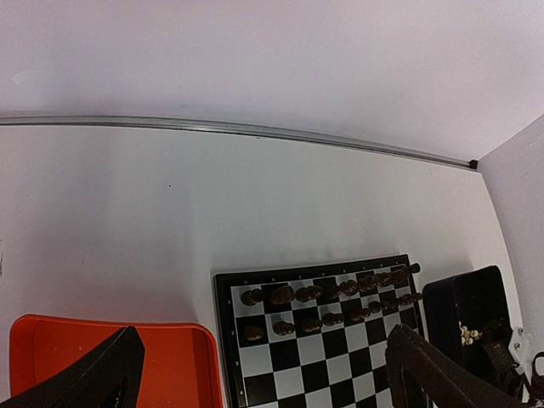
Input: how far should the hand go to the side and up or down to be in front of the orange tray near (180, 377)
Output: Move the gripper 0.083 m to the left and 0.176 m down.
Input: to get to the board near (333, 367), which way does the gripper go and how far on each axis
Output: 0.078 m to the right, 0.205 m down and 0.113 m forward, gripper frame.
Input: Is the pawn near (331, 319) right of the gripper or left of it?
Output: Hmm, right.
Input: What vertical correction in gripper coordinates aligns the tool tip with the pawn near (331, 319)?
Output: For the arm to point straight at the pawn near (331, 319), its up/down shift in the gripper frame is 0.153 m down.
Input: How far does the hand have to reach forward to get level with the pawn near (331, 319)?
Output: Around 0.145 m to go.
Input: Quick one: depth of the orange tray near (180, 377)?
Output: 0.242 m or so.
